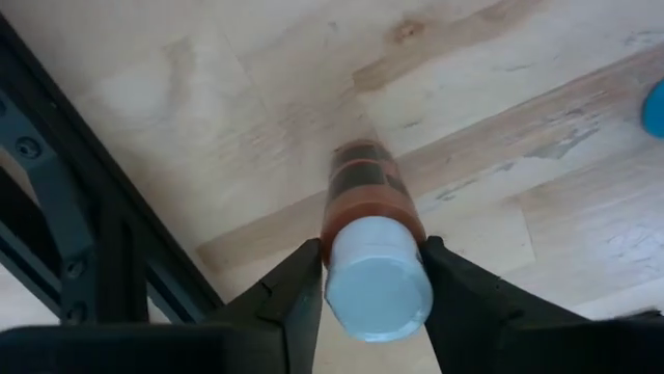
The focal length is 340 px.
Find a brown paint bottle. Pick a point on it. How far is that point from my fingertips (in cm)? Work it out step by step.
Where the fingertips would meet: pixel (366, 249), depth ≈ 11.0 cm
Brown paint bottle: pixel (379, 295), depth ≈ 8.2 cm
Forward = object depth − fingertip depth = 8.2 − 11.0 = -2.8 cm
Right of the fingertips ≈ 0.1 cm
Down from the fingertips ≈ 0.7 cm
Distance = √(forward² + right² + down²) = √((-2.8)² + 0.1² + 0.7²) = 2.9 cm
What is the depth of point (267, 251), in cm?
18.4
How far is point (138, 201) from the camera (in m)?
0.159
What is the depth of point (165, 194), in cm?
17.0
